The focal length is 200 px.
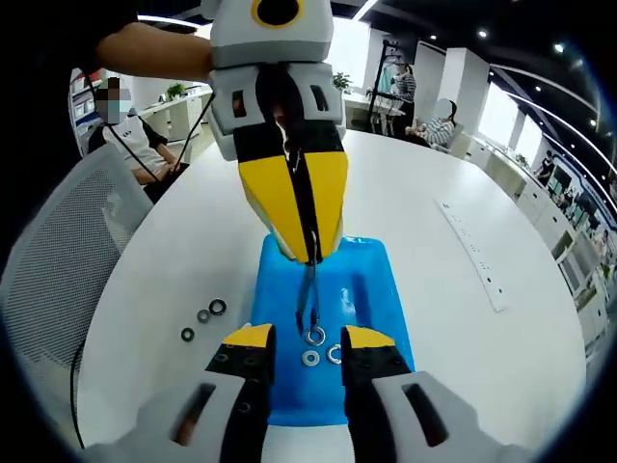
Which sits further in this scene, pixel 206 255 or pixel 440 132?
pixel 440 132

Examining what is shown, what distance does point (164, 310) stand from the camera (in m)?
0.17

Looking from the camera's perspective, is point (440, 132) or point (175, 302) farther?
point (440, 132)

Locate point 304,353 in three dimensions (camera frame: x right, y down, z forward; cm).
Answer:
(-0.6, 10.8, 16.3)

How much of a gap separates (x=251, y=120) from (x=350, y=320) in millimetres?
192

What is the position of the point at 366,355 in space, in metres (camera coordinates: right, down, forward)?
(0.025, 0.054, 0.077)

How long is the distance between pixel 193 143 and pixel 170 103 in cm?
87.0

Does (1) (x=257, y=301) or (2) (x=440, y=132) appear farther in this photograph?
(2) (x=440, y=132)

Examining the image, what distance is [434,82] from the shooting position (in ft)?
8.79

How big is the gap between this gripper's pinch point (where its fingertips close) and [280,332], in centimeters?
6.9

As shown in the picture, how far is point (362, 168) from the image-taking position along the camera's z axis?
1.494ft

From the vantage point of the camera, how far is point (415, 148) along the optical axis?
682 millimetres

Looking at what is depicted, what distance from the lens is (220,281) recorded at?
8.32 inches

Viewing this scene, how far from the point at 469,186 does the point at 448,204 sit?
0.25 m

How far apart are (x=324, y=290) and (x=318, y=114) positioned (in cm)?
17.3

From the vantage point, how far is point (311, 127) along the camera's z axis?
0.301ft

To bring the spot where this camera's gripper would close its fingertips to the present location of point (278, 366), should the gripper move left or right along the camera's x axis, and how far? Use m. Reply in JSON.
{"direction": "left", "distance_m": 0.033}

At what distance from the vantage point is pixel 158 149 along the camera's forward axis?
30.14 inches

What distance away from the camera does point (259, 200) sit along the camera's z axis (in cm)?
7.9

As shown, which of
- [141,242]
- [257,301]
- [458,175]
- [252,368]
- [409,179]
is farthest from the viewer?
[458,175]

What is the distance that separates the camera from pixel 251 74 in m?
0.09

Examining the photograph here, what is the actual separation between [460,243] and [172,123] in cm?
373.1

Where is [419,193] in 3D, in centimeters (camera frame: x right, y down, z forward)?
(24.7, -9.4, 40.5)

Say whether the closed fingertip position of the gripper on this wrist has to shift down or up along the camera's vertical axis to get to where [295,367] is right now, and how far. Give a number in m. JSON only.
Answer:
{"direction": "down", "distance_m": 0.055}

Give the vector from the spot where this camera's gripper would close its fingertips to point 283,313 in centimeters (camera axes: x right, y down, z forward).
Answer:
(-3.0, 1.6, 6.7)

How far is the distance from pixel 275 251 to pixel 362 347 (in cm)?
13.8

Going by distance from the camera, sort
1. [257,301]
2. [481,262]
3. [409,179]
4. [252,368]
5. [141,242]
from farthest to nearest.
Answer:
[409,179] → [481,262] → [141,242] → [257,301] → [252,368]
